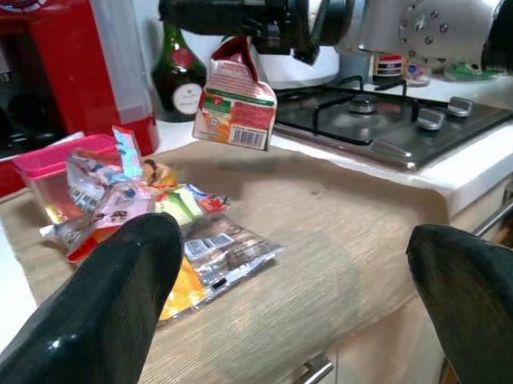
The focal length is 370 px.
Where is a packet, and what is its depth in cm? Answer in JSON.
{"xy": [236, 106], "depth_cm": 28.7}
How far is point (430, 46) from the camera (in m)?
0.248
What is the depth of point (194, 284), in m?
0.231
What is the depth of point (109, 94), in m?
0.458
